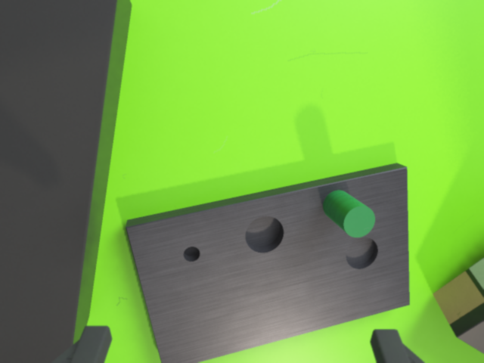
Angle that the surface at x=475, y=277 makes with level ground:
90 degrees
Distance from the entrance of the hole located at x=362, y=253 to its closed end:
0.5 cm
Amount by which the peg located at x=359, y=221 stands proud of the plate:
2.8 cm
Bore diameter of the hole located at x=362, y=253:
2.2 cm
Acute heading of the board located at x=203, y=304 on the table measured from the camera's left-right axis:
9 degrees
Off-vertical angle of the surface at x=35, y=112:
90 degrees
